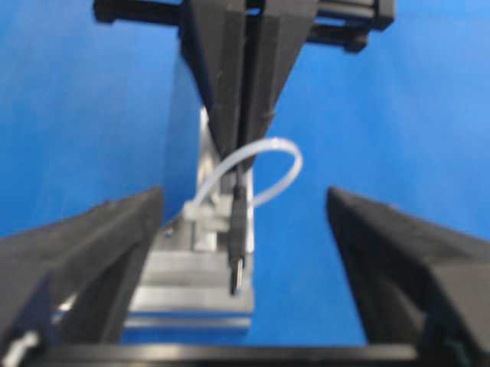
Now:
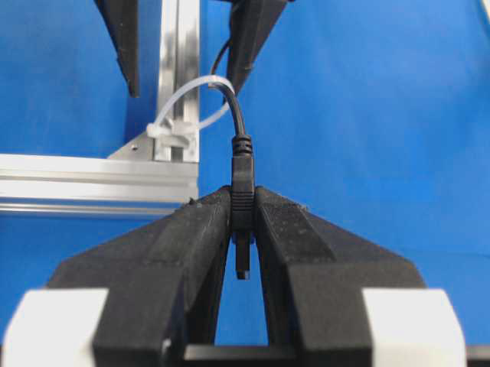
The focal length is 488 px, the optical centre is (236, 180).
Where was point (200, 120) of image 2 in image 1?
[255, 194]
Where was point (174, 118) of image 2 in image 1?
[221, 194]
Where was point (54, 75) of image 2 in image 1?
[75, 144]
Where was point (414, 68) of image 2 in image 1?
out of view
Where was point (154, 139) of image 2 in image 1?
[193, 222]
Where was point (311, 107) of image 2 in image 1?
[394, 171]
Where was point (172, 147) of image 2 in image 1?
[218, 232]
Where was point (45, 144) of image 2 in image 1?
hidden
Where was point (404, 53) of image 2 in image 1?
out of view
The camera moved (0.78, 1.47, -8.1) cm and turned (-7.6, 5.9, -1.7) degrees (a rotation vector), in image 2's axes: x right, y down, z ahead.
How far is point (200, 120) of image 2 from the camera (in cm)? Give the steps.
Same point in image 1: (255, 194)
Lens distortion: small
Corrected for the turn = (255, 194) rotated by (7.6, -5.9, 1.7) degrees = (205, 129)
Disparity in y = 129 − 120 = 9 px, too small to triangulate
Depth by eye ≈ 37.1 cm
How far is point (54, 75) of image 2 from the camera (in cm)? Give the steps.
Same point in image 1: (75, 144)
Lens distortion: small
Corrected for the turn = (75, 144) rotated by (7.6, -5.9, 1.7) degrees = (15, 69)
Disparity in x = 15 − 54 = -39 px
Pixels from centre = 15 − 236 = -221 px
Depth = (focal length × move right − pixels from centre × move ahead) / disparity = (488 × 0.78 − (-221) × (-8.1)) / (-39) = (380.64 − 1790.1) / (-39) = -1409.46 / (-39) = 36.1 cm
